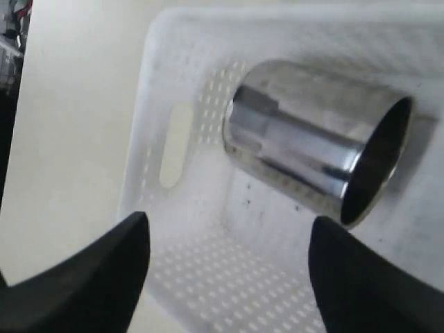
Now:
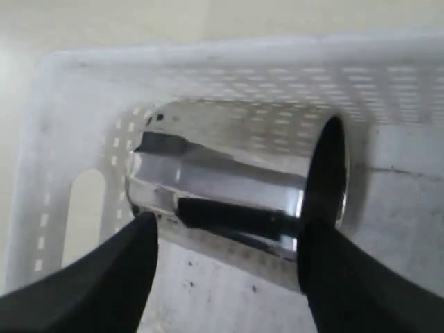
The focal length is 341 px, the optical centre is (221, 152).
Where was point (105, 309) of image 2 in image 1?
on the gripper
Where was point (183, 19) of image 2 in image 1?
out of view
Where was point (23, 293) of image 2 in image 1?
on the gripper
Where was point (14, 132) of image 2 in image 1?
[92, 65]
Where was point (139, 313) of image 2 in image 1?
on the gripper
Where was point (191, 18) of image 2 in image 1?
out of view
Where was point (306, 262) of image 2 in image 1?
on the gripper
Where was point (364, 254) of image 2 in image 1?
on the gripper
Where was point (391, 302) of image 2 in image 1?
on the gripper
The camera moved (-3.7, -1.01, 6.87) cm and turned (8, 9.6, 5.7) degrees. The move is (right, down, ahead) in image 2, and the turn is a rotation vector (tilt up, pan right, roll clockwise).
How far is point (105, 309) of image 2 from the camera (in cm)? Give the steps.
Same point in image 1: it moves with the camera, so can't triangulate
Estimated depth ≈ 7.1 cm
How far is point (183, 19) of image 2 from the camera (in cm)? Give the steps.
Same point in image 1: out of view, so can't triangulate
Estimated depth ≈ 21.4 cm
